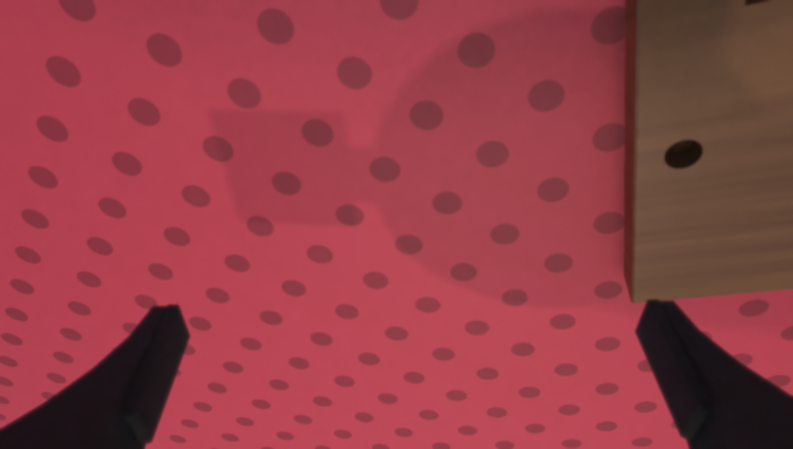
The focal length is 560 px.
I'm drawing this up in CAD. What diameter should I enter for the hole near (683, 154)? Roughly 0.8 cm
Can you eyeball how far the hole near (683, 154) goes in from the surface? Roughly 0.6 cm
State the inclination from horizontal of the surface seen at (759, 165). Roughly 0°
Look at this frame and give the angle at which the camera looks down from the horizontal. Roughly 47°
